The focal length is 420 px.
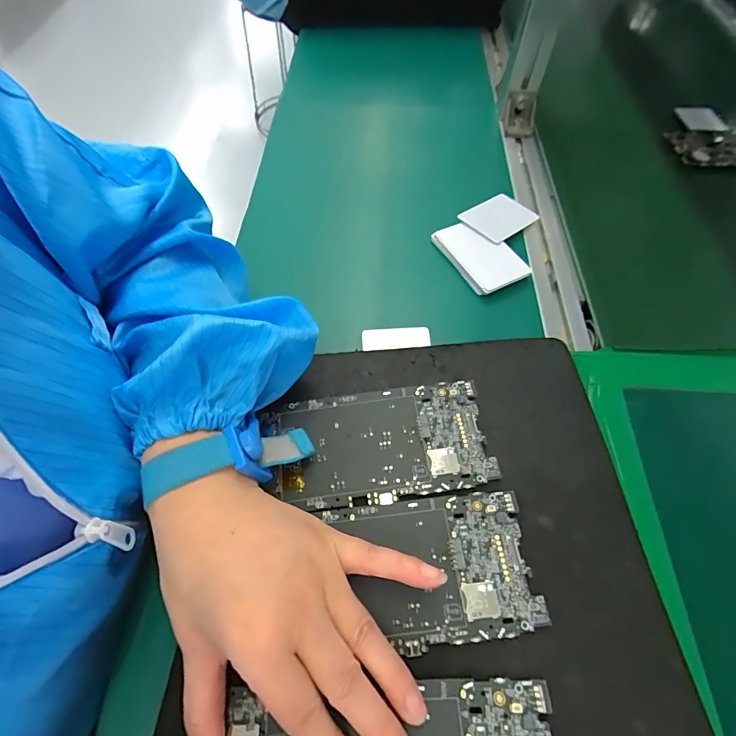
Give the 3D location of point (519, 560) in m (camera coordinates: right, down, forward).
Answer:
(0.082, 0.105, 0.228)

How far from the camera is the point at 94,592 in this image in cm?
20.2

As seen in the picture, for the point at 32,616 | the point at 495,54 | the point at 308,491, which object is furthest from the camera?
the point at 495,54

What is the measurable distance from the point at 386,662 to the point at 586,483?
0.148m

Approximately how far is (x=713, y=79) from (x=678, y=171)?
0.946ft

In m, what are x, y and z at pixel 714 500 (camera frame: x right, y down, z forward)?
(0.247, 0.095, 0.299)

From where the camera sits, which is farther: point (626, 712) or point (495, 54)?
point (495, 54)

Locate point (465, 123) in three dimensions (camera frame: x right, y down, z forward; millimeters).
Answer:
(130, -327, 562)

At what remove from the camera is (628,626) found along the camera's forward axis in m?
0.212

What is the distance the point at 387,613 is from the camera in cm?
22.1

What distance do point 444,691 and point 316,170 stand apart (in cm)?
63.8

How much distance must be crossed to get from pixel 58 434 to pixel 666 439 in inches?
15.18

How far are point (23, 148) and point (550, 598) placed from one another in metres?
0.344

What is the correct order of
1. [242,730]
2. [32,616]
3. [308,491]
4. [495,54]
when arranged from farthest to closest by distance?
1. [495,54]
2. [308,491]
3. [242,730]
4. [32,616]

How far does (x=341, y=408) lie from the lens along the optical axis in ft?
0.927

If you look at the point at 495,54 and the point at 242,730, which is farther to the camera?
the point at 495,54

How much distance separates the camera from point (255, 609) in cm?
17.7

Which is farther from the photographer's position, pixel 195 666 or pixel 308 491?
pixel 308 491

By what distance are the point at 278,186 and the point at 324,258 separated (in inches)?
5.27

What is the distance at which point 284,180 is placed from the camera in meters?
0.655

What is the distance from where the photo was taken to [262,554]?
0.193 m

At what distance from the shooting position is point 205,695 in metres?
0.191

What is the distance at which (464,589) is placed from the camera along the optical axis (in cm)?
22.2
